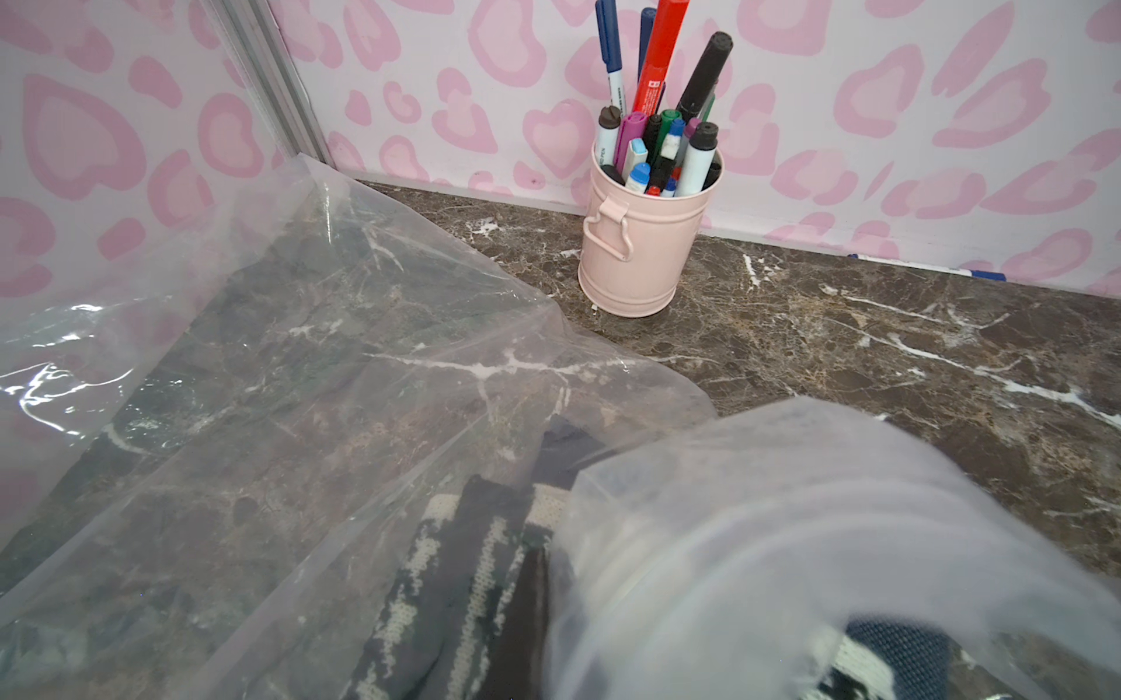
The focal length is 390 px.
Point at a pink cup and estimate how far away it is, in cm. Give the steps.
Position in the image: (640, 229)
Edge pixels: (584, 236), (690, 247)
Apparent size = √((690 − 584)² + (247 − 236)²) = 107 px
Real size ≈ 8.0 cm
Distance = focal length × real size / apparent size = 390 × 8.0 / 107 = 29.2 cm
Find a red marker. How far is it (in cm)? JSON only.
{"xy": [663, 54], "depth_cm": 21.8}
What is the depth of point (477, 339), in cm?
32.9
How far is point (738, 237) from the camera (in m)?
0.407
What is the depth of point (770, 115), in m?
0.344
